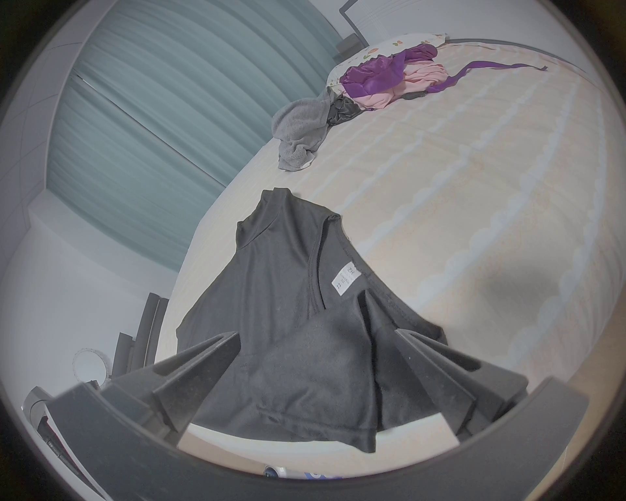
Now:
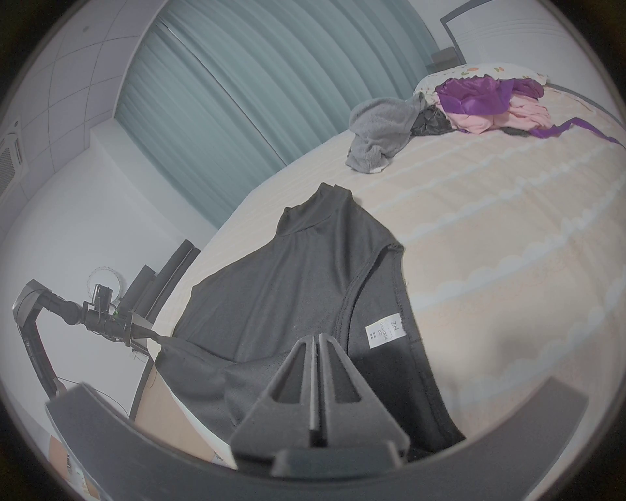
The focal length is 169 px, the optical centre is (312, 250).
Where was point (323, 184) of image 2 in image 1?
[264, 191]
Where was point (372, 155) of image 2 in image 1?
[298, 153]
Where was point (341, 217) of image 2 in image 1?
[286, 212]
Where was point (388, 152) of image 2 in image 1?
[312, 147]
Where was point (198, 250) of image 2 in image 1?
[165, 299]
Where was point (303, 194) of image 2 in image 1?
[250, 206]
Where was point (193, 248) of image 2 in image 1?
[160, 299]
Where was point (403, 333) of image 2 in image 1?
[358, 273]
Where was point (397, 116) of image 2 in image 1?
[311, 114]
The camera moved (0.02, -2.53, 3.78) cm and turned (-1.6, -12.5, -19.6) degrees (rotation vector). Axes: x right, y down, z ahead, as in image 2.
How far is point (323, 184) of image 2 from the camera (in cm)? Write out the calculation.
Match in image 1: (264, 191)
Lens distortion: small
Without the rotation = (264, 191) rotated by (1.6, 12.5, 19.6) degrees = (324, 181)
Disparity in y = 181 - 184 = -3 px, too small to triangulate
Estimated depth ≈ 37.3 cm
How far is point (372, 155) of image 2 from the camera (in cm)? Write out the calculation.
Match in image 1: (298, 153)
Lens distortion: too large to triangulate
Estimated depth ≈ 29.0 cm
